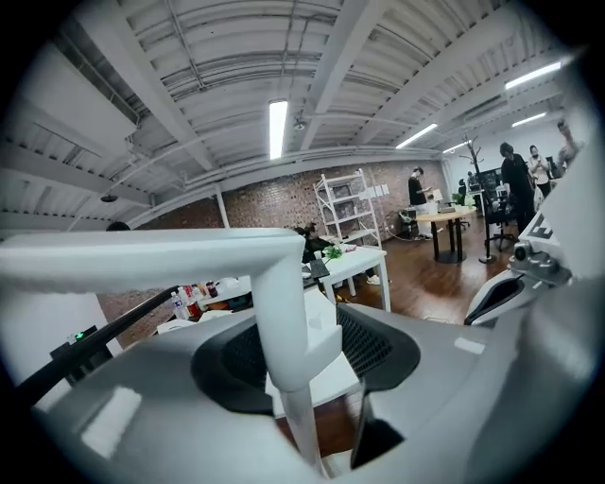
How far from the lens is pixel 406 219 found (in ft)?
11.68

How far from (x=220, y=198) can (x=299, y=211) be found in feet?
5.83

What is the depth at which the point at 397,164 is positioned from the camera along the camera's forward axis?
13.157 feet

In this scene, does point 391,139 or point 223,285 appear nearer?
point 223,285

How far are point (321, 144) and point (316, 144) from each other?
0.17m

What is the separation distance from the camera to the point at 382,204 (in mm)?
3861

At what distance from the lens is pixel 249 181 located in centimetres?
299.3

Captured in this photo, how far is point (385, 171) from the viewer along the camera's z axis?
388.3 centimetres

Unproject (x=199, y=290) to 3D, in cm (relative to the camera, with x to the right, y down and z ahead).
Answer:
(-87.0, 45.4, 100.6)

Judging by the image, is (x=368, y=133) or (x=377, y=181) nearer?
(x=368, y=133)

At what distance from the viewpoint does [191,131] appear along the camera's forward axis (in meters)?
1.44

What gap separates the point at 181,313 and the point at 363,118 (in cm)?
358.7

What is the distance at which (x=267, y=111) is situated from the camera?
1747 mm

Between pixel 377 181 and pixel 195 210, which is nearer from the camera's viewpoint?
pixel 195 210

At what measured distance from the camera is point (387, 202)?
3.90 metres

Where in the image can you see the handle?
(283, 311)

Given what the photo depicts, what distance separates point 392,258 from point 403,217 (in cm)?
173.0

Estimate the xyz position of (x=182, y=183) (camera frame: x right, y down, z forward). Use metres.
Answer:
(-2.449, -1.084, 2.292)
